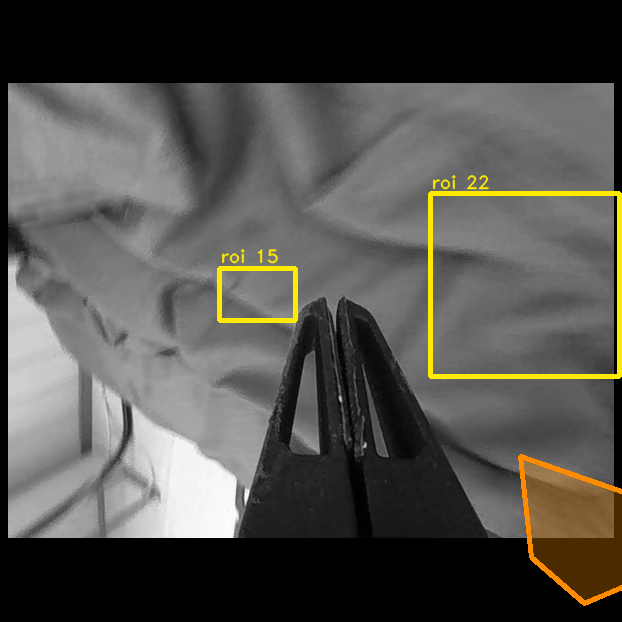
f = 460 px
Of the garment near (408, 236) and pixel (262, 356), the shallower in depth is the garment near (408, 236).
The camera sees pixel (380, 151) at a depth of 183 millimeters.
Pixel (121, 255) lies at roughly 268 millimeters from the camera.
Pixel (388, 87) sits 193 millimeters from the camera.
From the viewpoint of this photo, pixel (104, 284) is 272 millimeters away.
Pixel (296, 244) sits 213 millimeters from the camera.
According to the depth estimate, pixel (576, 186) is 164 millimeters from the camera.
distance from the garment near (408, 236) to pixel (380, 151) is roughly 36 millimeters
